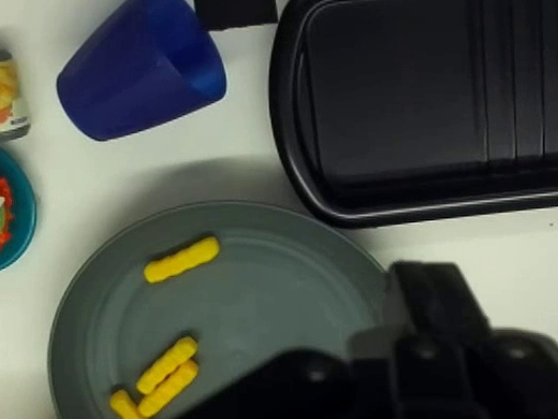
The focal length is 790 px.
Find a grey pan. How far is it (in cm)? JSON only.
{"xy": [284, 294], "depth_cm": 54.0}
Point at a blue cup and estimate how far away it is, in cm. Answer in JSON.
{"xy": [141, 74], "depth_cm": 43.2}
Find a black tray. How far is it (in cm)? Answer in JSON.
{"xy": [489, 85], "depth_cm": 49.2}
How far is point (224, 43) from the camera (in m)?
0.50
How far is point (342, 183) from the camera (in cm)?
51.7
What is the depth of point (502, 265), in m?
0.53
